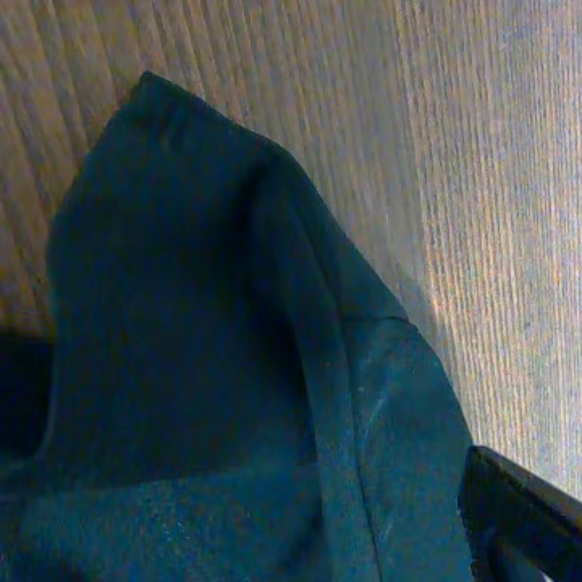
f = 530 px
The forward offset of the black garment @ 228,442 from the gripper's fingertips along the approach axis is 0.7 inches.
